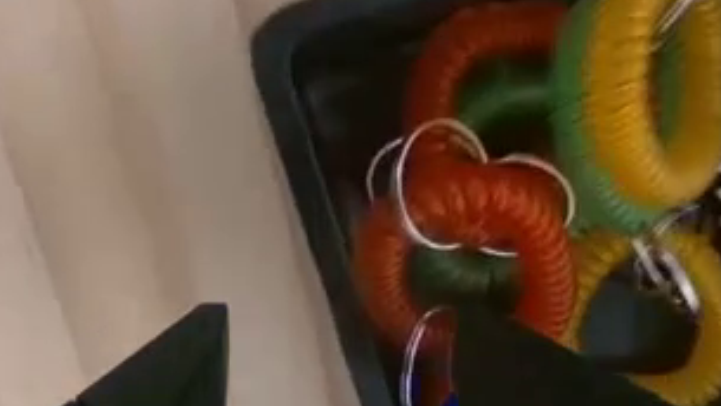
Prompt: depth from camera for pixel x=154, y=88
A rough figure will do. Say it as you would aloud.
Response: Fifteen centimetres.

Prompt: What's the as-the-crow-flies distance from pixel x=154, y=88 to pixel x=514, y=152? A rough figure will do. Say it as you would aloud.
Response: Seven centimetres.

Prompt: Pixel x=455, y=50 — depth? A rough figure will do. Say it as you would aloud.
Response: Fifteen centimetres.

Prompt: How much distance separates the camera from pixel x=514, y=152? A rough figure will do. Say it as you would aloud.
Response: Sixteen centimetres.

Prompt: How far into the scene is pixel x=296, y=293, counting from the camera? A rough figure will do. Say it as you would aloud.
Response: Seventeen centimetres.

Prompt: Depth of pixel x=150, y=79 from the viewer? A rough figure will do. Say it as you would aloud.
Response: Fifteen centimetres.

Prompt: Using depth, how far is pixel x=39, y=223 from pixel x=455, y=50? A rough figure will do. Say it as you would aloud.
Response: Nine centimetres.

